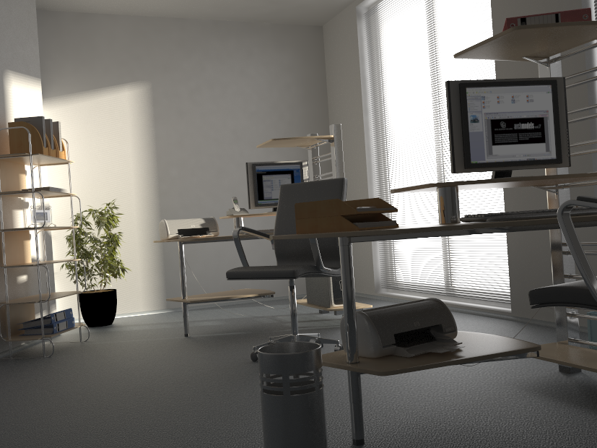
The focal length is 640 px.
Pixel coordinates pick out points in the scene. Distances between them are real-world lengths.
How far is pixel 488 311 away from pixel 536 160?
239cm

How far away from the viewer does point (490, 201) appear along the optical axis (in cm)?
500

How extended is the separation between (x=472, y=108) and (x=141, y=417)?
6.16ft

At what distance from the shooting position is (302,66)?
708 centimetres

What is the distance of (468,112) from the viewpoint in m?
2.60

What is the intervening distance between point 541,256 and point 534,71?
1.22 meters

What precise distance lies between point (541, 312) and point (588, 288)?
284cm

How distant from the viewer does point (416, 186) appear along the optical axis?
2.52 metres

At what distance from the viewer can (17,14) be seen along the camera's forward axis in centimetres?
501

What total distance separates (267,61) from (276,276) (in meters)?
4.00

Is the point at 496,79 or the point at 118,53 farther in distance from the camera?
the point at 118,53

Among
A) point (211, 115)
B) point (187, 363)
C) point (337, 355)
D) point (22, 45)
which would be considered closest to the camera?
point (337, 355)

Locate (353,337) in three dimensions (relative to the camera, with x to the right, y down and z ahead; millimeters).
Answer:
(187, 386, 2183)

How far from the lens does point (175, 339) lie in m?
4.66

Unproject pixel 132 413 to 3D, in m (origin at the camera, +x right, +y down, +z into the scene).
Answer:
(-0.72, 0.82, 2.76)

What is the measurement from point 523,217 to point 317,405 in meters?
0.88

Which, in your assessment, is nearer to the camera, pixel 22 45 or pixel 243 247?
pixel 22 45

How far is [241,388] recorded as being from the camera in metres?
3.09

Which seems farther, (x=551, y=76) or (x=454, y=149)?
(x=551, y=76)

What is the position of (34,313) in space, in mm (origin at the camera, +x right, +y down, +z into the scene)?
(-1994, 673, 4797)

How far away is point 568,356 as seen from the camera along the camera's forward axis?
2.71 metres

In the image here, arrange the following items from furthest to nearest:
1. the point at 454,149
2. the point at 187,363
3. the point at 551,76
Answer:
1. the point at 187,363
2. the point at 551,76
3. the point at 454,149

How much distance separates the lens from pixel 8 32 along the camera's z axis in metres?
4.85
